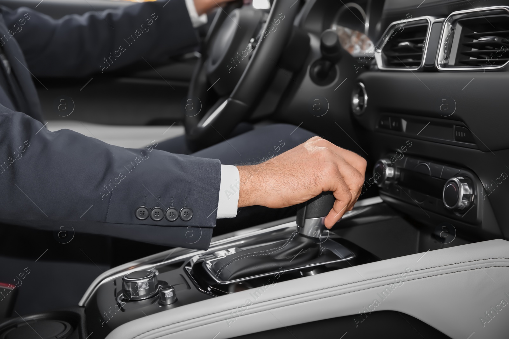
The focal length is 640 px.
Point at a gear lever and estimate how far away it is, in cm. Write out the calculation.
Pixel: (282, 249)
Endpoints: (219, 280), (334, 200)
Apparent span = sqrt((334 - 219)^2 + (280 - 200)^2) = 140 px
Real span: about 19.6 cm
Distance = focal length * real span / apparent span = 640 * 19.6 / 140 = 89.6 cm
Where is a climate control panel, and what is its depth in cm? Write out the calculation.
Pixel: (431, 187)
Endpoints: (373, 168), (481, 203)
Apparent span = sqrt((481 - 373)^2 + (203 - 168)^2) = 114 px
Real span: about 17.0 cm
Distance = focal length * real span / apparent span = 640 * 17.0 / 114 = 95.4 cm
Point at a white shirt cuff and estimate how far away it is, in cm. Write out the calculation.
Pixel: (228, 192)
Endpoints: (226, 217), (230, 165)
Apparent span = sqrt((230 - 226)^2 + (217 - 165)^2) = 52 px
Real span: about 6.7 cm
Distance = focal length * real span / apparent span = 640 * 6.7 / 52 = 82.5 cm
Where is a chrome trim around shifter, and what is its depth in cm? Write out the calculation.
Pixel: (214, 247)
Endpoints: (80, 300), (379, 196)
Apparent span = sqrt((379 - 80)^2 + (300 - 196)^2) = 317 px
Real span: about 49.7 cm
Distance = focal length * real span / apparent span = 640 * 49.7 / 317 = 100.3 cm
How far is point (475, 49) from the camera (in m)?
0.887
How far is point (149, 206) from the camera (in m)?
0.796
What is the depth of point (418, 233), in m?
1.104
